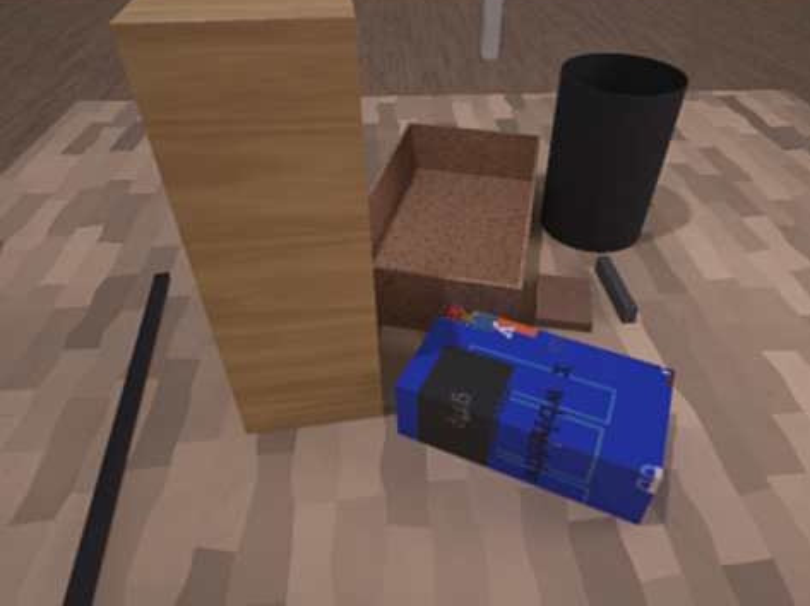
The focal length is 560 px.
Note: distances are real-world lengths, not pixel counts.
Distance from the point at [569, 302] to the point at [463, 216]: 15.9 cm
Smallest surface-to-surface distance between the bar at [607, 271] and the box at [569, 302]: 1.5 cm
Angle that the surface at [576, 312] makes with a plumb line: 89°
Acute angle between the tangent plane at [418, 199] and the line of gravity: 90°
